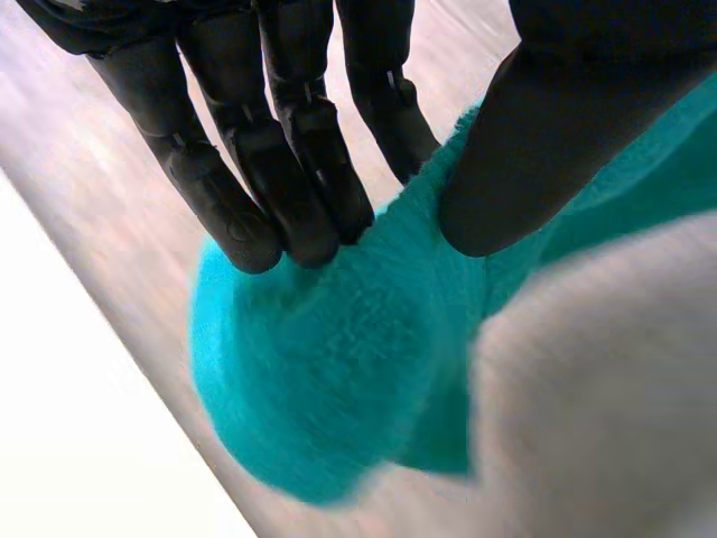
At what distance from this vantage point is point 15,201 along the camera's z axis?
0.547 metres

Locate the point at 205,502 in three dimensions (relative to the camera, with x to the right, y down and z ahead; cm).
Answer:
(-16.9, 25.2, 47.8)

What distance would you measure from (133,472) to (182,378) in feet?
0.372

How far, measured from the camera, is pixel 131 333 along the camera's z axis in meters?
0.521

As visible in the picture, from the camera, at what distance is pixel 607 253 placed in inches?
18.39

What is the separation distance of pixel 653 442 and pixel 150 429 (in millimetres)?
534

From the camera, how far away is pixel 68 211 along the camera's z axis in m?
0.549

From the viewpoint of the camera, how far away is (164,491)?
1.583ft

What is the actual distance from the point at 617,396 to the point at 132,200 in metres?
0.593

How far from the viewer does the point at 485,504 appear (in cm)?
44.9

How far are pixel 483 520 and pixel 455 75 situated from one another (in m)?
0.484

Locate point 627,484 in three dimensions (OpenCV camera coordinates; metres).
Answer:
(0.268, 0.212, 0.434)

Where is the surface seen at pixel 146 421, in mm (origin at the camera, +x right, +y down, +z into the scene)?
(-242, 169, 495)

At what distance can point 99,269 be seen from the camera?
53.5 cm

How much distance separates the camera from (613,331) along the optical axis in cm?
45.6

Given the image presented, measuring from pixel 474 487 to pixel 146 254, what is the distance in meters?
0.455

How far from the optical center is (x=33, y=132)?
56.9 cm

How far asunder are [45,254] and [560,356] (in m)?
0.608
